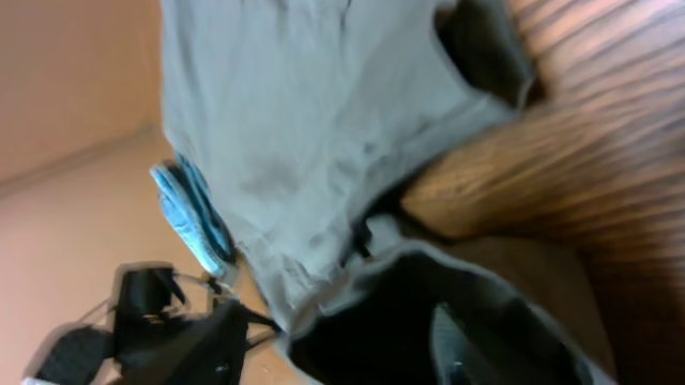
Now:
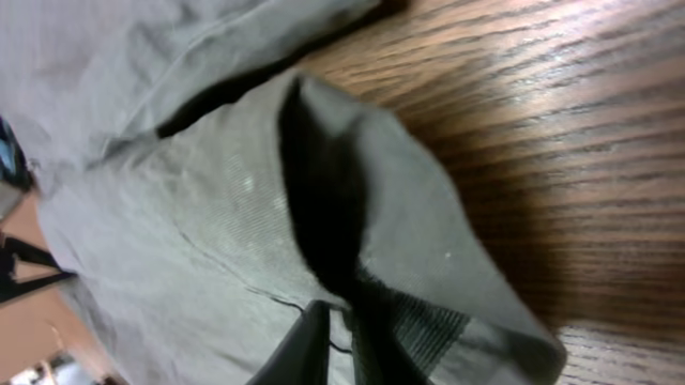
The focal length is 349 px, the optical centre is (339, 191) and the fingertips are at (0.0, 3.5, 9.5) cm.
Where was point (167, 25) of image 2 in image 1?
[353, 158]
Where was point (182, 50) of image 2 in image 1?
[364, 174]
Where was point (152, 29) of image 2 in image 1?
[344, 162]
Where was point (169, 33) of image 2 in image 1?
[355, 163]
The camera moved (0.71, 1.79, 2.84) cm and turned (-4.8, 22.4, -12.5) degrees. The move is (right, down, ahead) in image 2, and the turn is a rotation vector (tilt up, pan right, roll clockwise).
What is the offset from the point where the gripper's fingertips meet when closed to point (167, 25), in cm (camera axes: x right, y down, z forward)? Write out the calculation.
Same point in image 1: (353, 158)
Lens distortion: small
Without the rotation = (353, 158) rotated by (4.8, -22.4, 12.5) degrees = (223, 114)
Shift in y = 114 - 25 = 89 px
Pixels from centre = 114 - 191 = -77 px
Depth = (focal length × move down - pixels from centre × move ahead) / shift = (349 × 1.79 - (-77) × 2.84) / 89 = (624.71 - (-218.68)) / 89 = 843.39 / 89 = 9.5 cm
Right of the camera = (x - centre x) × depth / focal length = (167 - 339) × 9.5 / 349 = -4.7 cm
Down from the camera = (y - centre y) × depth / focal length = (25 - 191) × 9.5 / 349 = -4.5 cm
From the fingertips = (right, down, depth) - fingertips = (-4.7, -4.5, 9.5) - (0.0, 3.5, 9.5) = (-4.7, -8.0, 0.0) cm
Between the fingers? no
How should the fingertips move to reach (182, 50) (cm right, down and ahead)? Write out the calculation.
Same point in image 1: (364, 174)
Lens distortion: small
Without the rotation = (364, 174) rotated by (4.8, -22.4, 12.5) degrees = (231, 133)
Shift in y = 133 - 50 = 83 px
Pixels from centre = 133 - 191 = -58 px
Depth = (focal length × move down - pixels from centre × move ahead) / shift = (349 × 1.79 - (-58) × 2.84) / 83 = (624.71 - (-164.72)) / 83 = 789.43 / 83 = 9.5 cm
Right of the camera = (x - centre x) × depth / focal length = (182 - 339) × 9.5 / 349 = -4.3 cm
Down from the camera = (y - centre y) × depth / focal length = (50 - 191) × 9.5 / 349 = -3.8 cm
From the fingertips = (right, down, depth) - fingertips = (-4.3, -3.8, 9.5) - (0.0, 3.5, 9.5) = (-4.3, -7.3, 0.0) cm
Between the fingers? no
